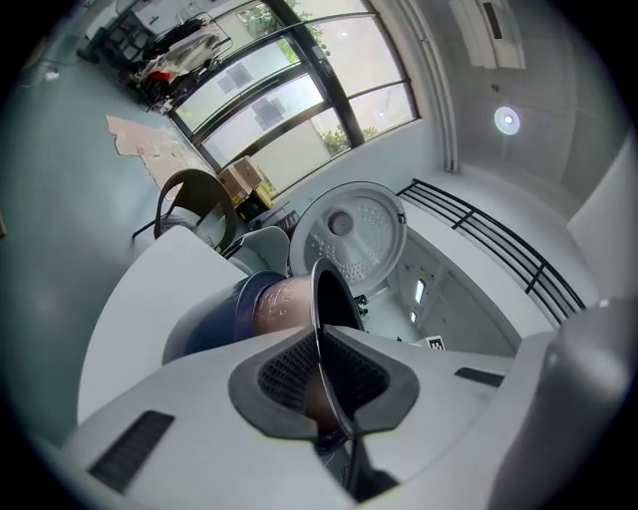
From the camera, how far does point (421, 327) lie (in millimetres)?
5230

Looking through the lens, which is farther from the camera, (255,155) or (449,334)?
(449,334)

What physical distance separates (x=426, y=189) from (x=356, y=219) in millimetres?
4149

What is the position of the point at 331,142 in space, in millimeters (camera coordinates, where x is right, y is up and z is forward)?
(297, 2341, 2783)

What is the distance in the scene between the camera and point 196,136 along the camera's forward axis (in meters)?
2.00

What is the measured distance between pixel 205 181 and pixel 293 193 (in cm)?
229.0

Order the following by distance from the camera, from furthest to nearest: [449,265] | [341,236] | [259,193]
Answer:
[259,193]
[449,265]
[341,236]

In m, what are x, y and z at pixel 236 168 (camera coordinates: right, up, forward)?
(-1.320, 1.396, 2.134)

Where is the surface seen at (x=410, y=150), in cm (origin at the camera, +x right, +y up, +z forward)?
(227.5, 252.7, 296.5)

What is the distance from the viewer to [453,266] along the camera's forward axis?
6.200ft

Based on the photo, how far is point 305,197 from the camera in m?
3.07

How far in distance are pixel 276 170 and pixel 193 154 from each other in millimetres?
1652

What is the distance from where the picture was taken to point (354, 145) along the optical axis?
286.3 centimetres

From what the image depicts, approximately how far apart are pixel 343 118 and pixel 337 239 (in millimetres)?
3541

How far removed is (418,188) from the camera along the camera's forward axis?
3275 mm

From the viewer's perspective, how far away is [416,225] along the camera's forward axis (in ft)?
8.18

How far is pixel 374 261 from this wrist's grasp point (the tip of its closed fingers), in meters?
0.27

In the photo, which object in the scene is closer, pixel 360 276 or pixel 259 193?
pixel 360 276

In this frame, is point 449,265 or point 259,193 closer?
point 449,265

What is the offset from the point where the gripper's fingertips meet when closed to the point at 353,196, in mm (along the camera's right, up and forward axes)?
(58, 158, 154)

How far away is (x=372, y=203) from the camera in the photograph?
280mm

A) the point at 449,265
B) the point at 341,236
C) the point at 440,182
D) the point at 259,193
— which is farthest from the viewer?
the point at 440,182

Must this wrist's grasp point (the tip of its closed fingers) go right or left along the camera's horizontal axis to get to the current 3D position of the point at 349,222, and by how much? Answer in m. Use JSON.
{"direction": "right", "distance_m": 0.055}

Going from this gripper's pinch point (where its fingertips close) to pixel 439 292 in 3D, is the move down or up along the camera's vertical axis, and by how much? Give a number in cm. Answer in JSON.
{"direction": "down", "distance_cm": 85.6}

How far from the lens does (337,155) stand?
9.717 ft

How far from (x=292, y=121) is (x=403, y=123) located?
8.757ft

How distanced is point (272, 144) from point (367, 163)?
6.636 feet
